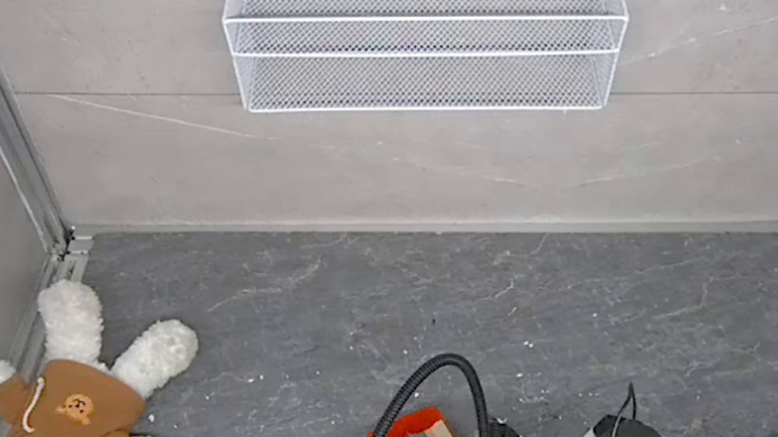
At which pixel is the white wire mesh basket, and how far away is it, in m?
(542, 61), 1.005 m
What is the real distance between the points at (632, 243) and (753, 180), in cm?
20.0
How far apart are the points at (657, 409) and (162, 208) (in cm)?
77.2
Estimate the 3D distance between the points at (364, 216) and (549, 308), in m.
0.32
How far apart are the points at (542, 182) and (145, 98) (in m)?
0.57
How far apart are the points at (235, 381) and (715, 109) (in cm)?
73.9
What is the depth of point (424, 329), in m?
1.12
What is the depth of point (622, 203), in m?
1.23
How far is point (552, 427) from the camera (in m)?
1.02
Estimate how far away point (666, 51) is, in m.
1.04
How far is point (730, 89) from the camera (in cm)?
108.8
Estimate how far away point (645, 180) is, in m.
1.20
